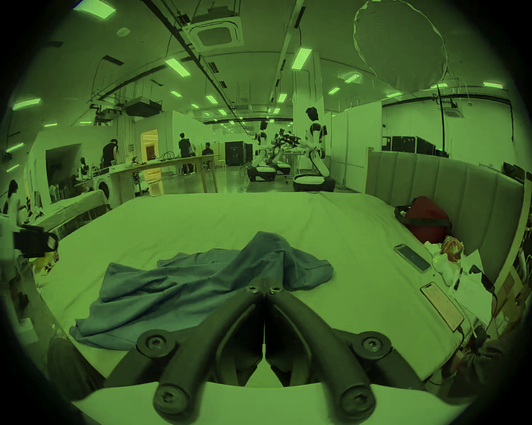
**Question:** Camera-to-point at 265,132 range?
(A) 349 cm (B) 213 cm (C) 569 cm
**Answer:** (A)

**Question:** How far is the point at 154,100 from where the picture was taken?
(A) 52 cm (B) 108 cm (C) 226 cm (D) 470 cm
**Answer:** (D)

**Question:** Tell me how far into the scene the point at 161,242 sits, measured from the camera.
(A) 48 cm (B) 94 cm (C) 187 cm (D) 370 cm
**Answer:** (A)

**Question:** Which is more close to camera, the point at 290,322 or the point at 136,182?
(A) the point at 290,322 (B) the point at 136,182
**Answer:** (A)

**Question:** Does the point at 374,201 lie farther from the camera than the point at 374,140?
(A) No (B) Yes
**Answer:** (A)

